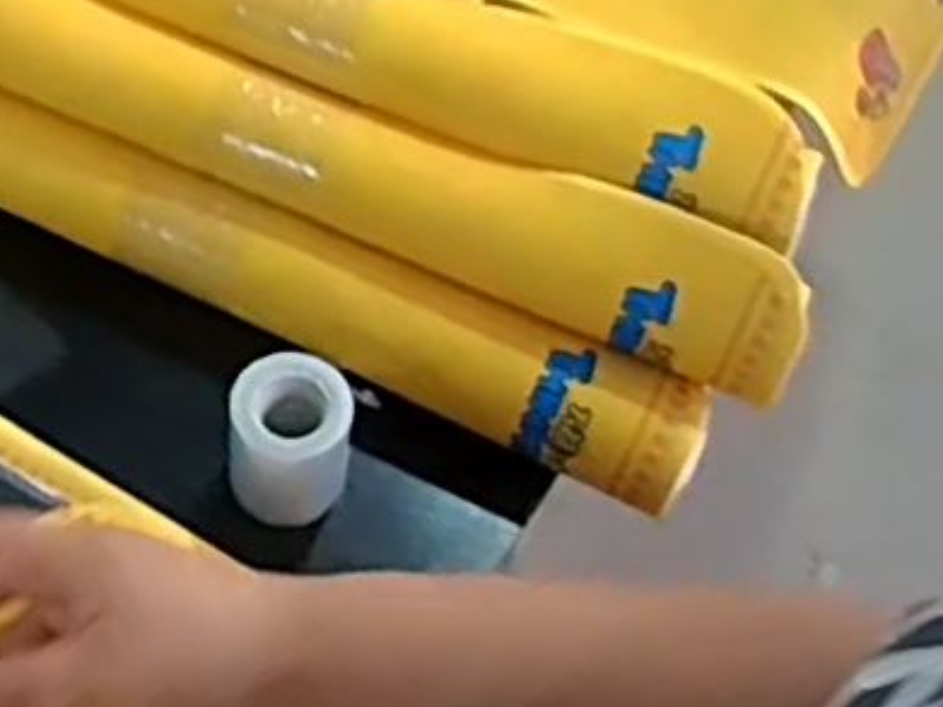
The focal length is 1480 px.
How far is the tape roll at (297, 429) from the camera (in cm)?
67.1
